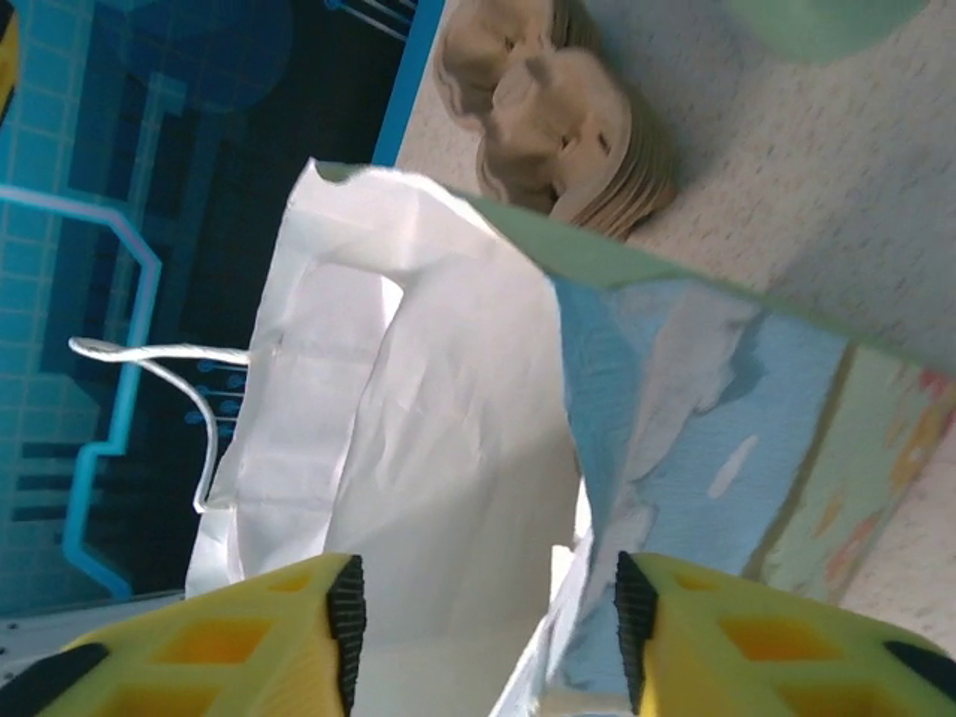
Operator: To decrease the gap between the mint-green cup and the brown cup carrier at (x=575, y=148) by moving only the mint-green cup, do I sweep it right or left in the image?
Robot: Left
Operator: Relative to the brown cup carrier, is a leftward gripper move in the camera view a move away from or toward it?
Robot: Away from
